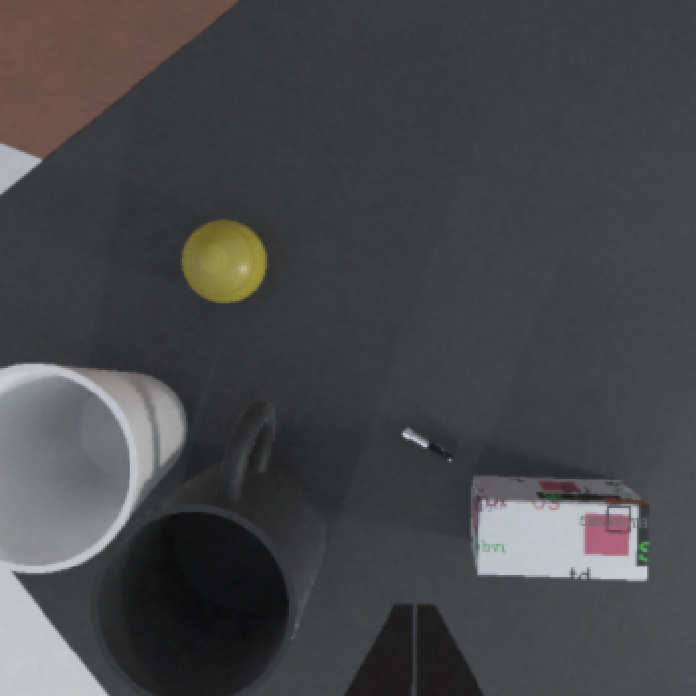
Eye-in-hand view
1. In this picture, how far from the camera is the ball located at (224, 261)? A rough figure will do. Tell me briefly.
0.34m from the camera.
2. What's the camera depth reading for the cup located at (52, 461)? A rough figure will do. Tell me briefly.
0.37m.
3. Checking: how far is the bolt located at (426, 443) from my camera right now? A rough figure will do. Answer in a sentence.
I'd say 0.37m.
4. Need depth of the box located at (558, 528) from the camera. A rough figure will do. Answer in a sentence.
The camera is 0.33m from the box located at (558, 528).
5. Who is nearer to the camera, pixel (623, 321) or pixel (111, 562)? Tell me briefly.
Pixel (111, 562).
